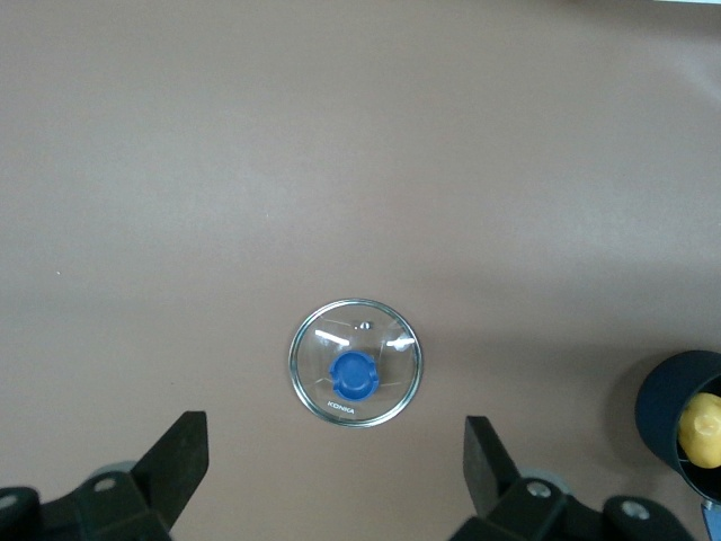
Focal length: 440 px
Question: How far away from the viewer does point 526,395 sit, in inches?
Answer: 22.6 in.

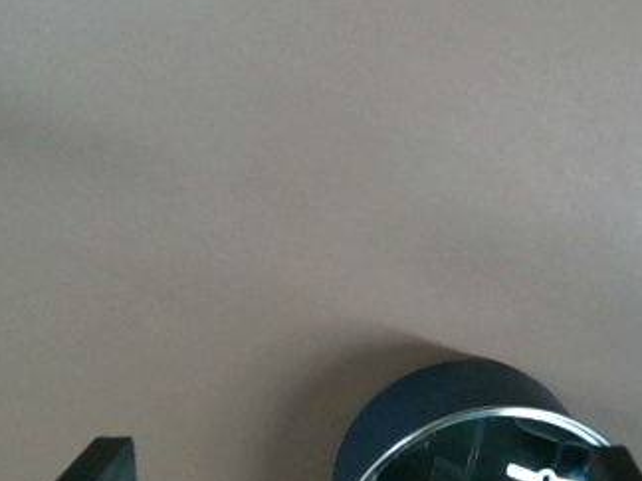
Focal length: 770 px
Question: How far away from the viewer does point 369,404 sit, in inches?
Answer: 18.4 in.

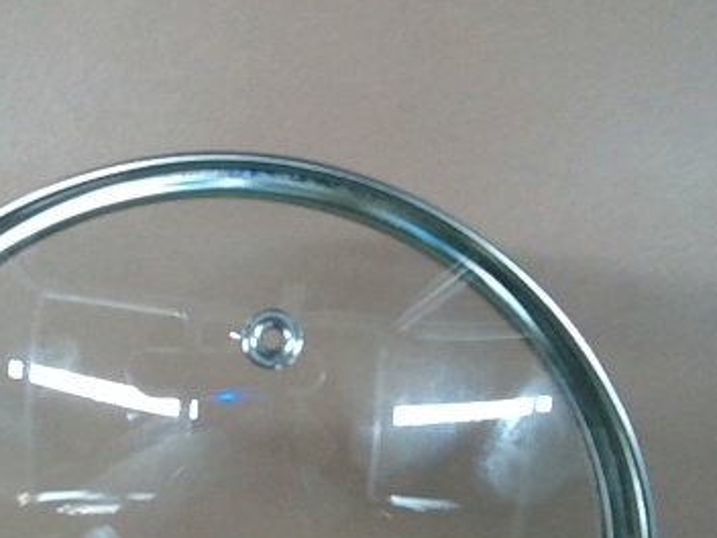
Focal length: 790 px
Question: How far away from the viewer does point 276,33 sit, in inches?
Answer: 13.4 in.

